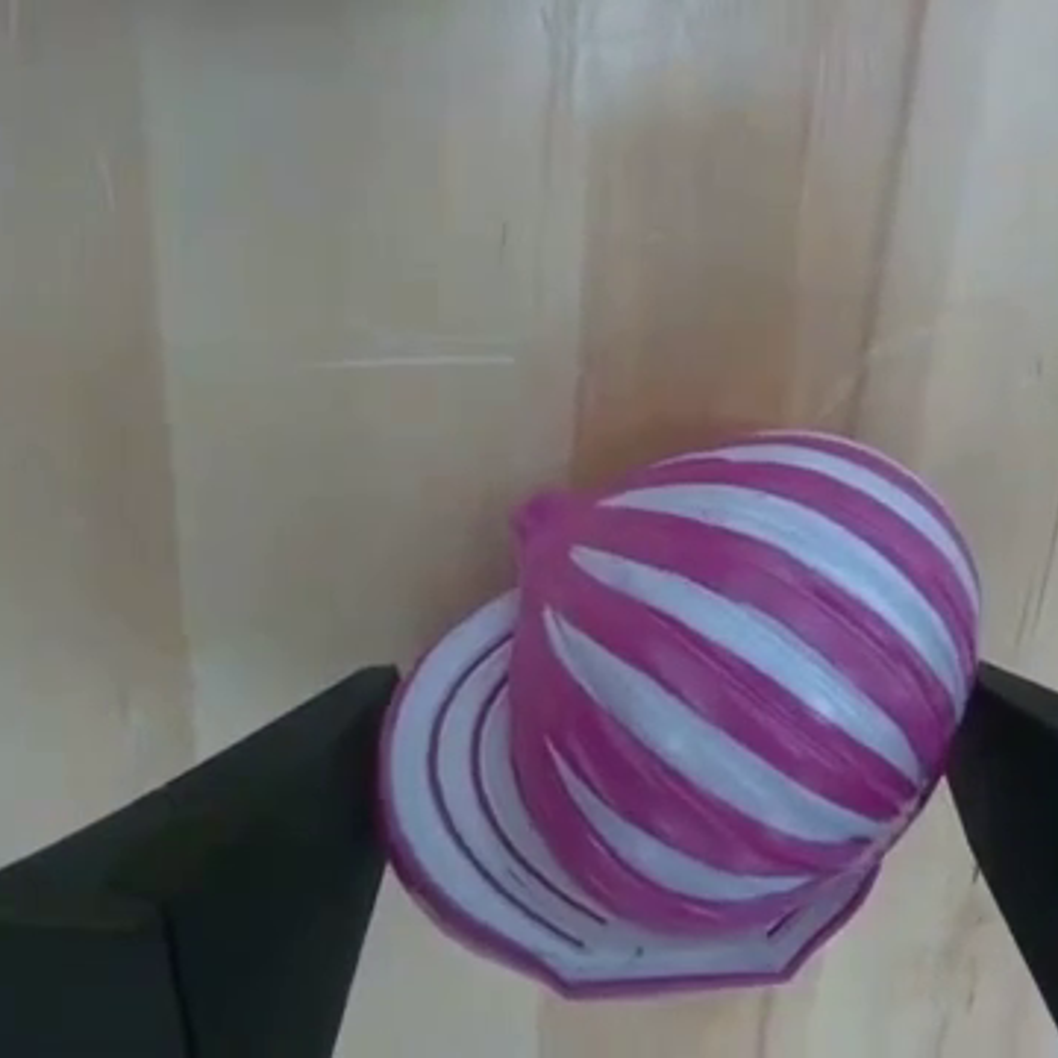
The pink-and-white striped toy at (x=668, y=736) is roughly 4.4 centimetres across.
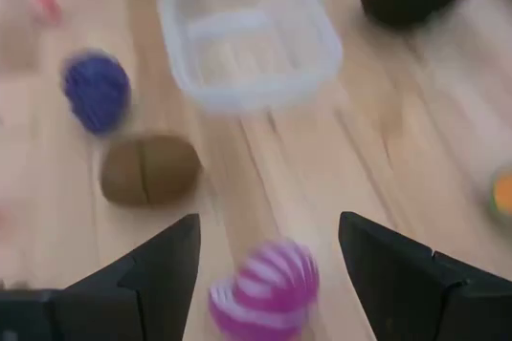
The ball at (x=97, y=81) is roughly 4.7 centimetres across.
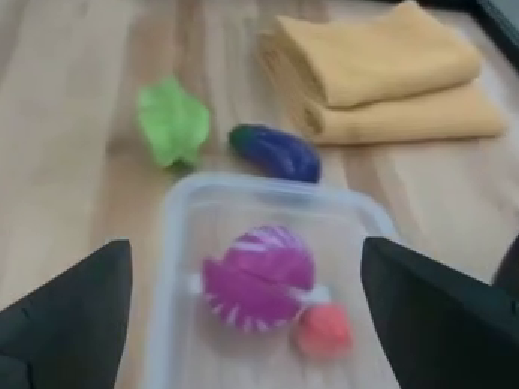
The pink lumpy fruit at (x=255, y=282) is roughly 5.8 centimetres across.
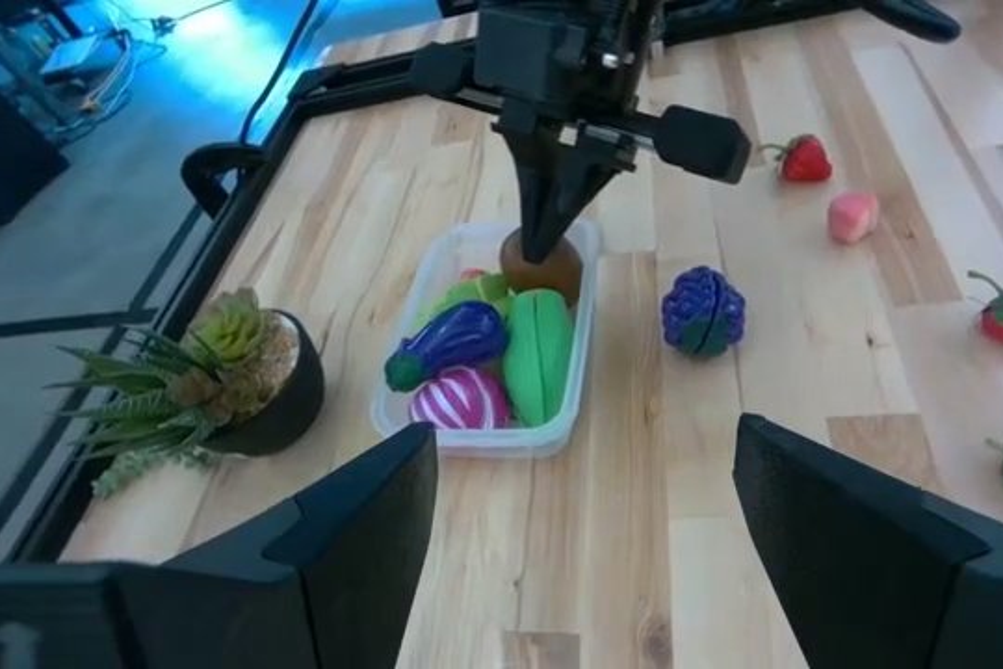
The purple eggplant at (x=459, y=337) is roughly 3.0 centimetres across.
